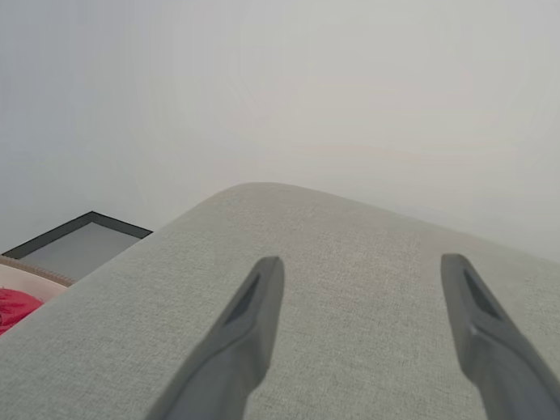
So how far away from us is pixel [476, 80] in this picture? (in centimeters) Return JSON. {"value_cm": 56.3}
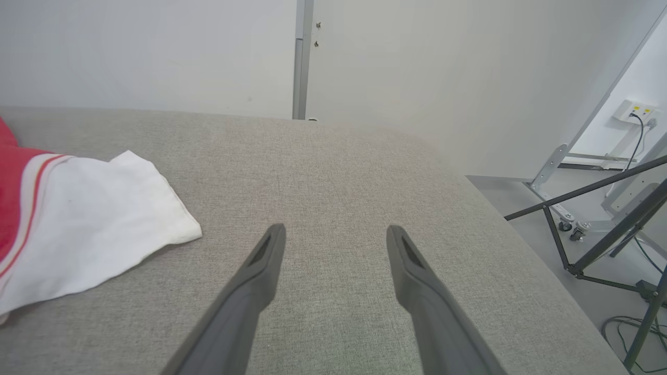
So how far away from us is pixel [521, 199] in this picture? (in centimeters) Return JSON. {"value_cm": 102.9}
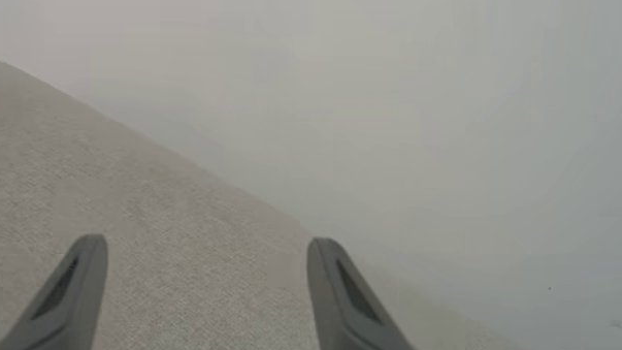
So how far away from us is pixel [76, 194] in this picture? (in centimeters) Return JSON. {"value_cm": 30.7}
